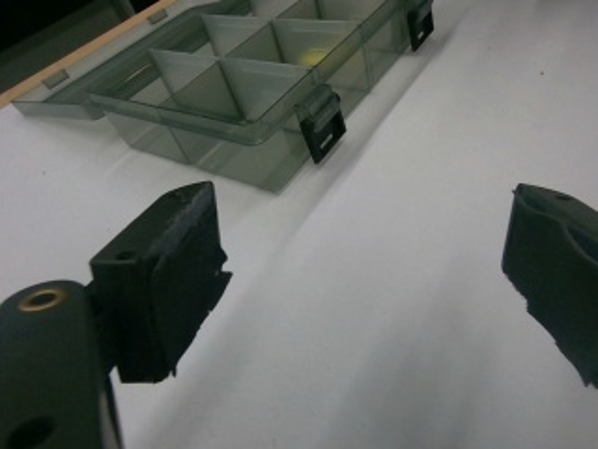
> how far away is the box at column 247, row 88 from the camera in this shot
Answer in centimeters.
23.0 cm
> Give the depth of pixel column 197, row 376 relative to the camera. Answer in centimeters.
15.1 cm
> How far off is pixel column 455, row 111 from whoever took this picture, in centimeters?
21.3 cm
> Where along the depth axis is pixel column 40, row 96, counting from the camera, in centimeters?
35.1 cm
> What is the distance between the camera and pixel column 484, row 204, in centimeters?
16.7 cm
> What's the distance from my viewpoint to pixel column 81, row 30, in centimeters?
162.6 cm
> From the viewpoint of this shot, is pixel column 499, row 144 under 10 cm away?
No
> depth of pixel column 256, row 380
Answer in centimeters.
14.4 cm
